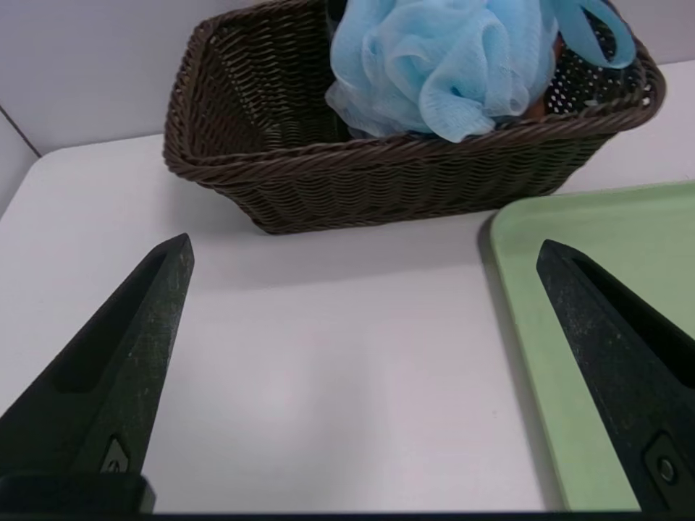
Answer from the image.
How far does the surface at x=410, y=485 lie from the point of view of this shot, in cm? around 24.3 centimeters
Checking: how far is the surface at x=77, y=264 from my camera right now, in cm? around 37.4 centimeters
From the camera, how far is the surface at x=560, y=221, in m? around 0.338 meters
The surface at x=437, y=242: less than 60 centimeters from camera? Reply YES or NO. YES
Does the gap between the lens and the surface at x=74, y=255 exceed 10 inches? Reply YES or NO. YES
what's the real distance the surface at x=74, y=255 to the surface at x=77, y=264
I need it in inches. around 0.5 inches
